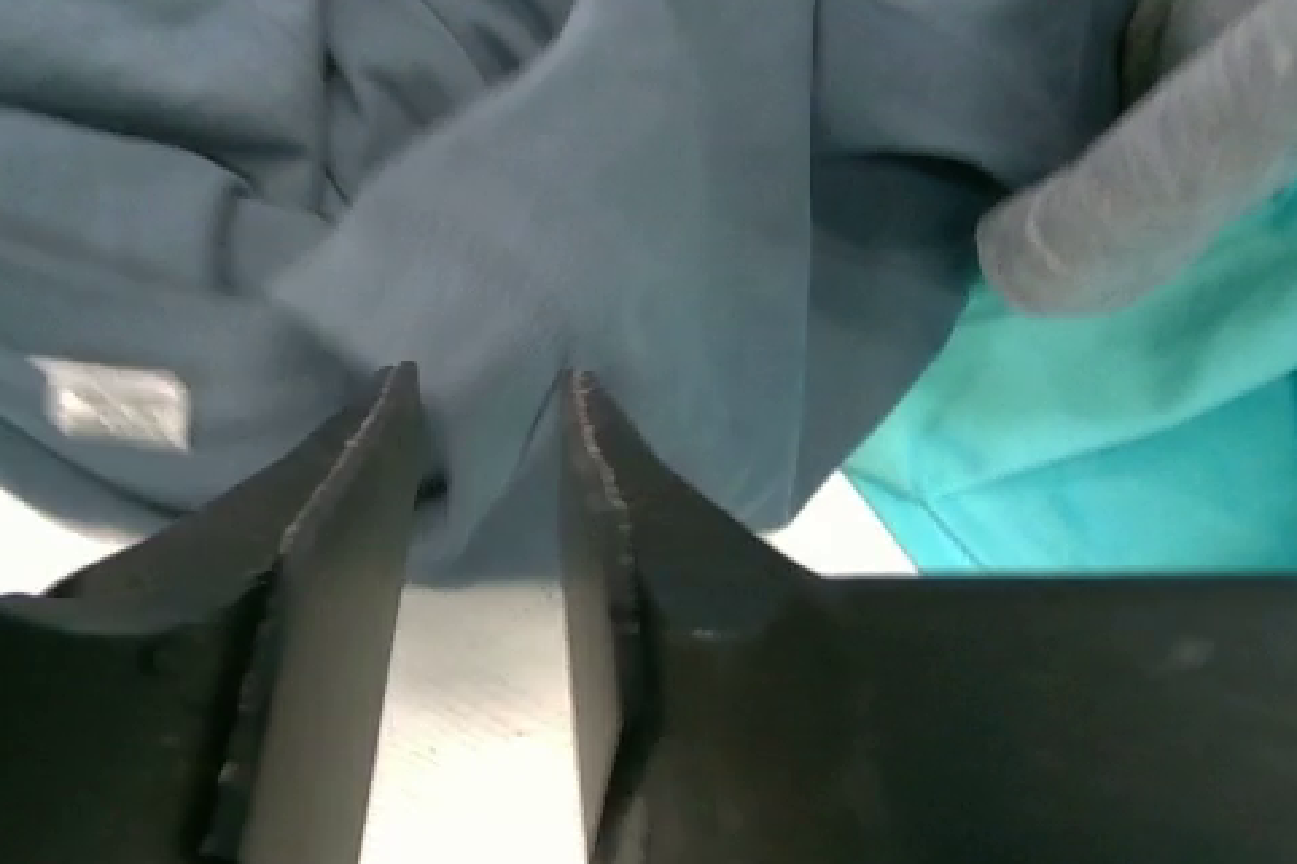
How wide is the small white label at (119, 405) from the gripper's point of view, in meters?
0.016
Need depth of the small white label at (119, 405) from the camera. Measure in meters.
0.217
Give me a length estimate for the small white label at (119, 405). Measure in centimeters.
3.0
